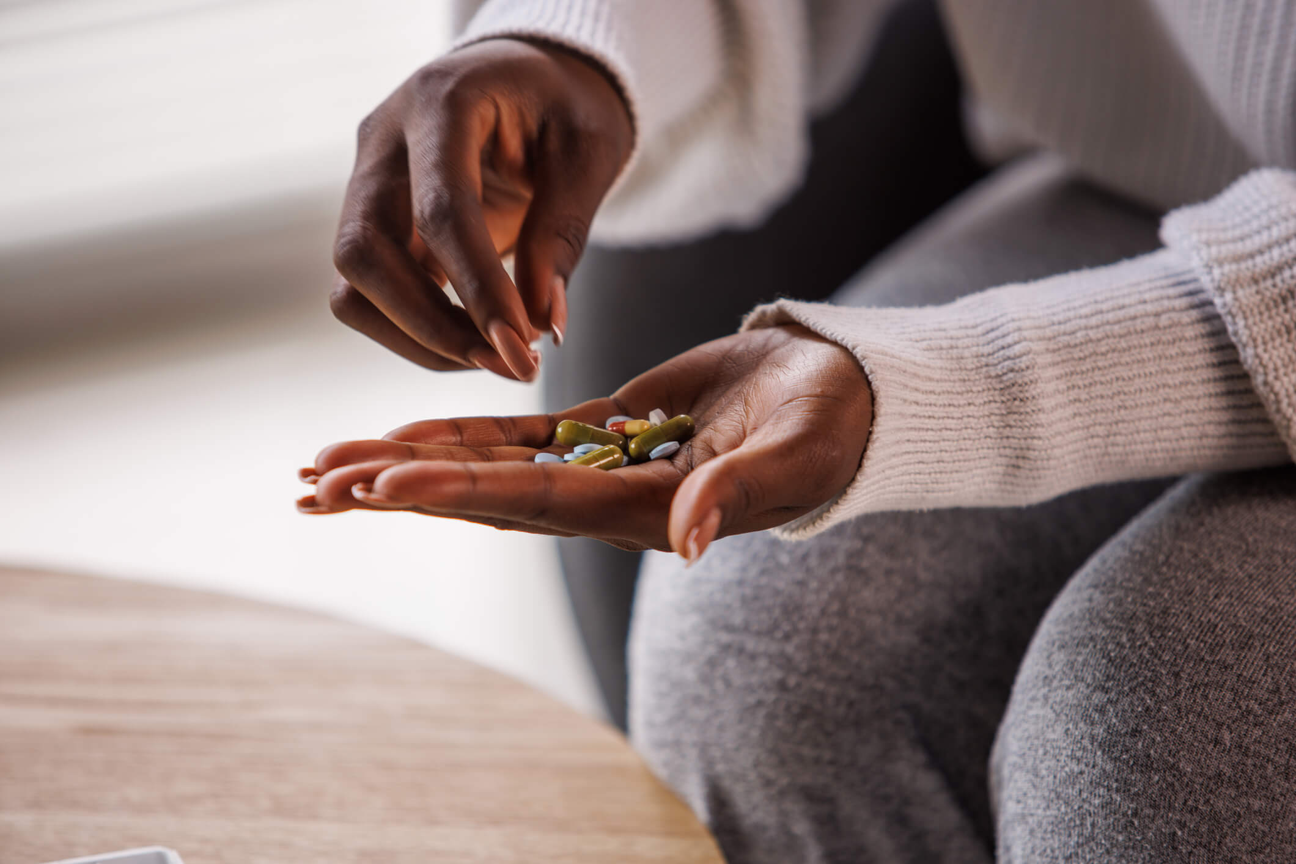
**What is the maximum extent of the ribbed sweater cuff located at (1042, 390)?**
6.0 in

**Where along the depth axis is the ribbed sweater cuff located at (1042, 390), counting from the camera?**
16.6 in

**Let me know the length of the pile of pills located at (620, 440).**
1.7 in

